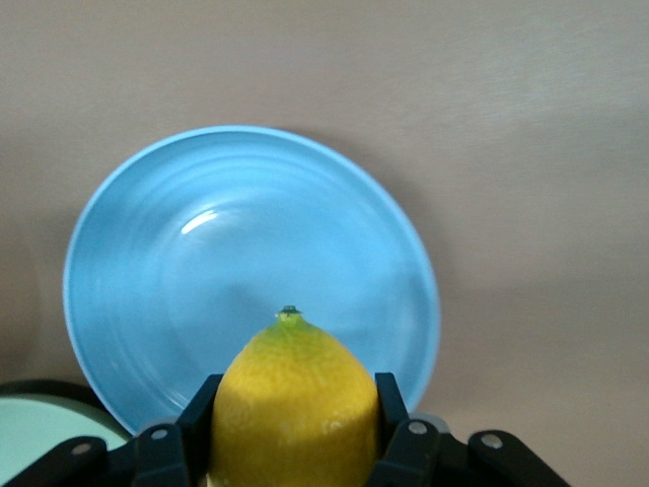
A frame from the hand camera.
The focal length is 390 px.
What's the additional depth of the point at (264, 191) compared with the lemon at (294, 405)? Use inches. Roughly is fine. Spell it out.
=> four inches
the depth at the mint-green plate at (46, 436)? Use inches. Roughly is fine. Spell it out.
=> ten inches
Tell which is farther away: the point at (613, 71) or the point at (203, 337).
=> the point at (203, 337)
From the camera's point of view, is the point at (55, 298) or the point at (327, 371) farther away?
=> the point at (55, 298)
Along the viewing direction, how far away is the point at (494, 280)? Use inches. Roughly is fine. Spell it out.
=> eight inches
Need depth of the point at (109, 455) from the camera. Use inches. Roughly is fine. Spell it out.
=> four inches
